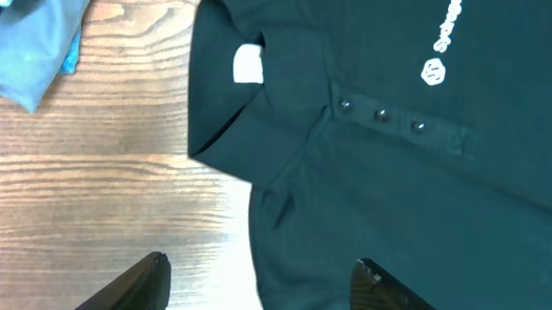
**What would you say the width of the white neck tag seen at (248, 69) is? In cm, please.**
That'd be about 2.3 centimetres.

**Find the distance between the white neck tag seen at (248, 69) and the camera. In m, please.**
About 0.284 metres.

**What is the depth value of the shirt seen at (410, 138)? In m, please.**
That's 0.294 metres.

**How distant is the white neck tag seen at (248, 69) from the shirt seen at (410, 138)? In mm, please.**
Just about 150 millimetres.

